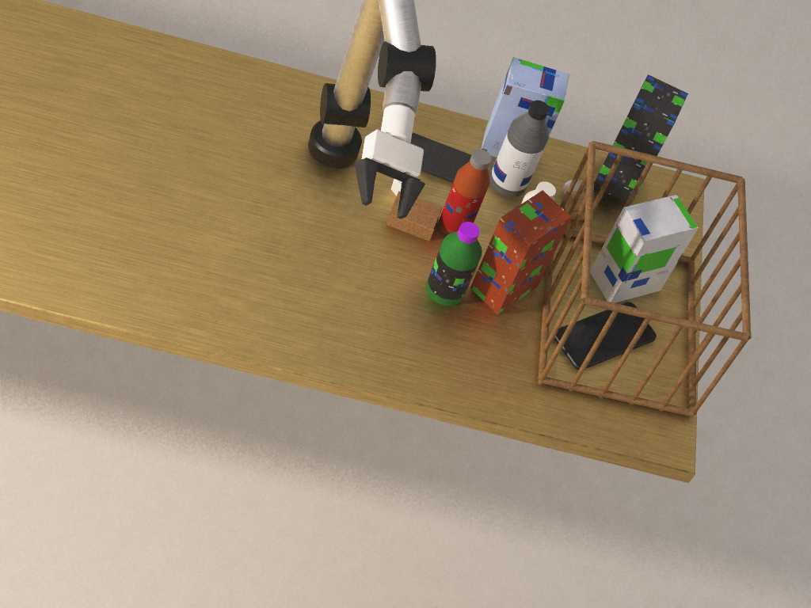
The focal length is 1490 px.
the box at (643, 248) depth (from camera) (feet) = 7
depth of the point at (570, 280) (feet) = 7
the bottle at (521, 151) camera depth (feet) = 8
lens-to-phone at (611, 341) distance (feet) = 7
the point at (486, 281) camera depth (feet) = 7
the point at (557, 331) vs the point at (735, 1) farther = point at (735, 1)
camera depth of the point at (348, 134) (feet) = 8
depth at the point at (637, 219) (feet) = 7
